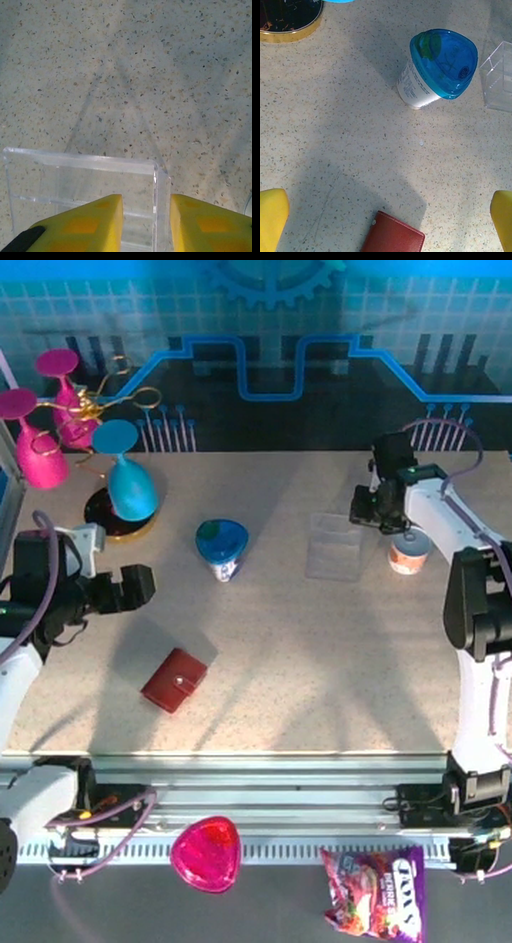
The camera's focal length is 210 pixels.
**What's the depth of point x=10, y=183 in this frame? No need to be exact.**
Point x=10, y=183 sits about 218mm away.

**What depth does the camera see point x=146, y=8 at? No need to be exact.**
I'd estimate 177mm.

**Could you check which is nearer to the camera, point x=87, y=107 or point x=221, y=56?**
It looks like point x=221, y=56 is nearer.

